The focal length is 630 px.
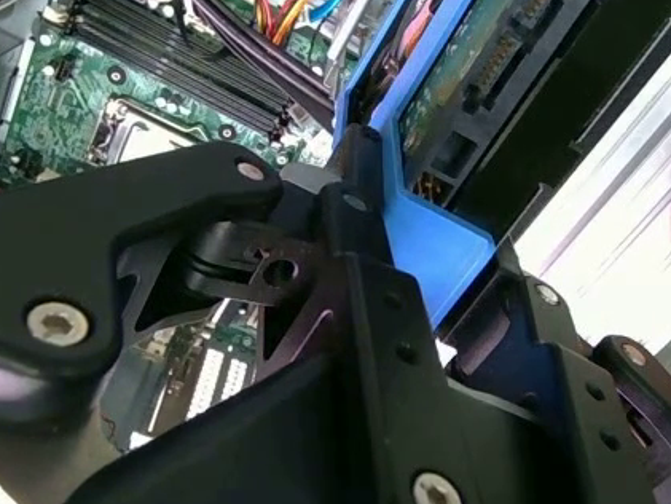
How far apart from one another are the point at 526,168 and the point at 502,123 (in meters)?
0.011

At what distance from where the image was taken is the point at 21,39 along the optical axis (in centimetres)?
39.7

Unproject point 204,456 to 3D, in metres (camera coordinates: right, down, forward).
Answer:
(-0.013, 0.021, 0.066)

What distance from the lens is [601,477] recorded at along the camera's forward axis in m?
0.077

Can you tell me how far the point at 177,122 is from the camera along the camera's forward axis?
1.347 ft

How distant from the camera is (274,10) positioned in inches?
14.99

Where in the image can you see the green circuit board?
(480, 16)

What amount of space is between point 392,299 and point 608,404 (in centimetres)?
3.6

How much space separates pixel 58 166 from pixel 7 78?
0.063 m

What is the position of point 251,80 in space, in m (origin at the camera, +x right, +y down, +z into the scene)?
(-0.052, -0.106, 0.388)

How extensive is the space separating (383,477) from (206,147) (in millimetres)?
68

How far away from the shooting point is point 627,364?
0.371 feet

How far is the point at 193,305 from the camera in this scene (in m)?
0.112

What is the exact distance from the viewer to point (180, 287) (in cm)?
10.8

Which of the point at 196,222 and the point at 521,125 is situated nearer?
the point at 196,222

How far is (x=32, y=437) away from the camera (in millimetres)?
68

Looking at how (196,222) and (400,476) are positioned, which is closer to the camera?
(400,476)

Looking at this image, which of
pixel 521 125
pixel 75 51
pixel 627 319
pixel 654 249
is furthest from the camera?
pixel 627 319
